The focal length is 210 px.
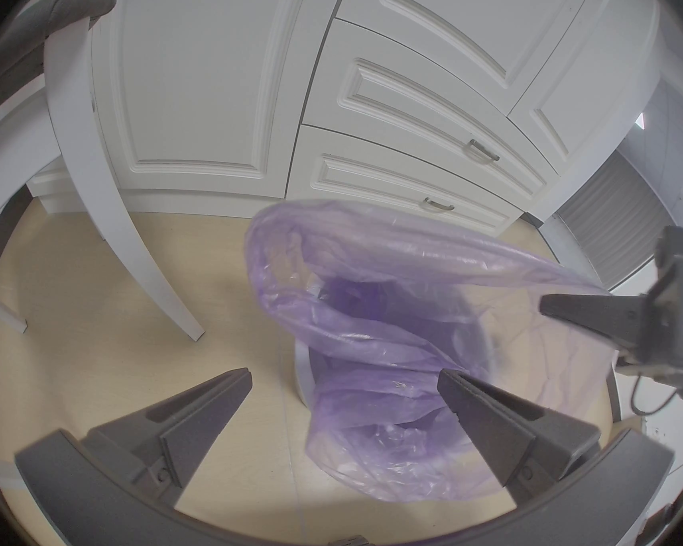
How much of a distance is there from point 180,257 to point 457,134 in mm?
648

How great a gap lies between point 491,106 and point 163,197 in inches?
29.37

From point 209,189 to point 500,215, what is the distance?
0.869 metres

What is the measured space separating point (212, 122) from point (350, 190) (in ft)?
1.039

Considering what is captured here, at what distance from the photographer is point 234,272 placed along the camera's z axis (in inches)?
16.14

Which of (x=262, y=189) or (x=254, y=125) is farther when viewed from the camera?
(x=262, y=189)

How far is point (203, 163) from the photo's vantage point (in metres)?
0.335

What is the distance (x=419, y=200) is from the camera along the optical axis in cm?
51.0

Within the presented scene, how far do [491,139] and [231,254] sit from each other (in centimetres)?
64.9

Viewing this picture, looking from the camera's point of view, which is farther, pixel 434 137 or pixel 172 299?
pixel 434 137

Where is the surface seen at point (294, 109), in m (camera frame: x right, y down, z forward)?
(-0.080, -0.276, 0.288)

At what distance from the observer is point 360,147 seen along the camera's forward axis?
368 mm

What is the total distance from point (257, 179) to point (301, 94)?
19.5 cm

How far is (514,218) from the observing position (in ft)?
2.015

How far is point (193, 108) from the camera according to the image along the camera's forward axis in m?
0.241

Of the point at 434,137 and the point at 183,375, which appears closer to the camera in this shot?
the point at 183,375

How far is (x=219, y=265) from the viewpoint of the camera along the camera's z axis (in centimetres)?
40.5

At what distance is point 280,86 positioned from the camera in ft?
0.820

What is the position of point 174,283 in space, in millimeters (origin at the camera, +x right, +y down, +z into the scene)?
(-340, 22, 350)

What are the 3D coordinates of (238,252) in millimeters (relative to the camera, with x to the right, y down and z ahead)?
(-234, -47, 440)

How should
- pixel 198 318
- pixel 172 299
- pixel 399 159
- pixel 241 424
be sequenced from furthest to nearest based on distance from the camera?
pixel 399 159, pixel 198 318, pixel 241 424, pixel 172 299

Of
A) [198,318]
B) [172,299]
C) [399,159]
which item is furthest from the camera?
[399,159]

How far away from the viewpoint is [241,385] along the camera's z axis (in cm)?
8.3
